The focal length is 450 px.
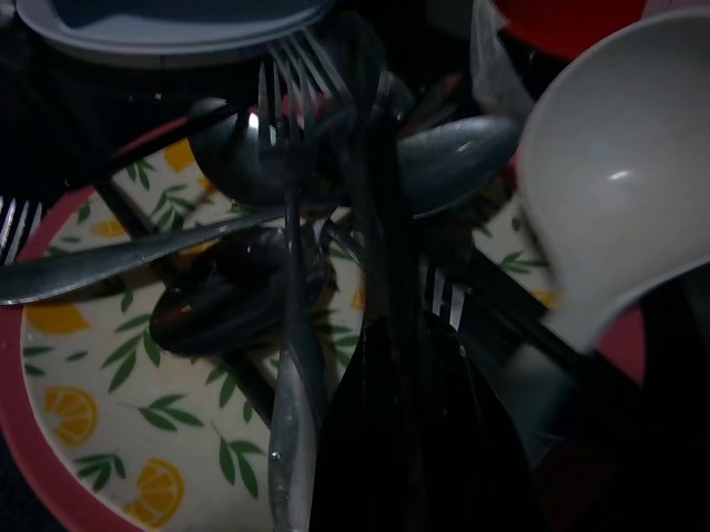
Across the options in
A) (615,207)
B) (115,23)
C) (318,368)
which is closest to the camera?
(318,368)

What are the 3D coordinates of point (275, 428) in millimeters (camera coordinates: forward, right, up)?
(108, -20, -40)

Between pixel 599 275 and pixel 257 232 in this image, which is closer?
pixel 599 275

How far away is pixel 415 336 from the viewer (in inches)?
4.23

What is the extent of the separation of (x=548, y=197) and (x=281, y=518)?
11.7 centimetres

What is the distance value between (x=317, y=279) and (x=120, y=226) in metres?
0.086

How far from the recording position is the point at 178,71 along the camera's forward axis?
0.953 ft

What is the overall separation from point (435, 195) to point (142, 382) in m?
0.118

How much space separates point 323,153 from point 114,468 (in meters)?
0.119

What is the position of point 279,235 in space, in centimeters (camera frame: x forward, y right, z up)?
(16.5, -2.8, 1.0)

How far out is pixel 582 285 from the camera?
0.129 m

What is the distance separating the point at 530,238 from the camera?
7.19 inches

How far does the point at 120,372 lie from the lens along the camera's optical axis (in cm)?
14.1

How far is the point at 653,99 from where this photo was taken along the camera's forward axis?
13.4 centimetres

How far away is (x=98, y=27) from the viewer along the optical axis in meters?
0.289

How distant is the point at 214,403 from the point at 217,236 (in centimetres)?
6.2

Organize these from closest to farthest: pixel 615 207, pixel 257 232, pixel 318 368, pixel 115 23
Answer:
pixel 318 368
pixel 615 207
pixel 257 232
pixel 115 23

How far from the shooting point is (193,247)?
0.169 metres

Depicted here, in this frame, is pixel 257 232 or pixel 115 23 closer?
pixel 257 232

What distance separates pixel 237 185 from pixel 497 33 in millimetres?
125

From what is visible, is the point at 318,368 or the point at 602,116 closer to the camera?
the point at 318,368

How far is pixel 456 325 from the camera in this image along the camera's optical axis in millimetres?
133

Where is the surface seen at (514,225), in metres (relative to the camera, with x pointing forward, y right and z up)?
(0.188, 0.066, 0.016)
